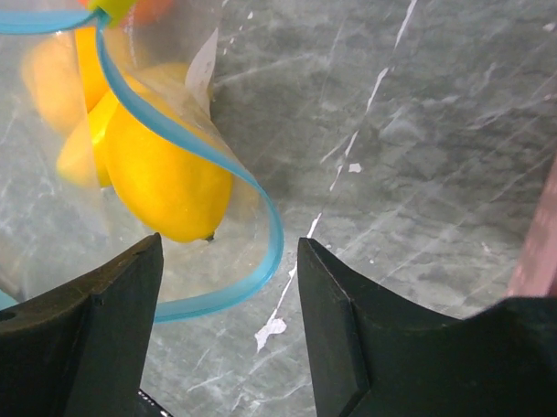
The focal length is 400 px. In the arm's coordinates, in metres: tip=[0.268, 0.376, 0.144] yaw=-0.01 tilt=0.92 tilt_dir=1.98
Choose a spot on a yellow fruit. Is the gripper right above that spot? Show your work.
Yellow fruit: pixel (172, 187)
Going straight down, the gripper lands at: (330, 213)
Offset right in the image ≈ -0.049 m
Offset up in the image ≈ 0.020 m
Image right, in the arm's axes = (cos(yaw), sin(yaw)) = (cos(-0.01), sin(-0.01)) = (1.000, -0.010)
Image up, in the arm's axes = (-sin(yaw), cos(yaw)) = (0.010, 1.000)
Move = offset right · image right + offset up · image up = -0.049 · (1.000, -0.010) + 0.020 · (0.010, 1.000) = (-0.049, 0.020) m
Goal = tip + move = (0.268, 0.376) + (-0.049, 0.020) = (0.219, 0.396) m
Length of the move = √((-0.049)² + 0.020²) = 0.053 m
Lined up (within 0.02 m)? 0.053 ≥ 0.02, so no
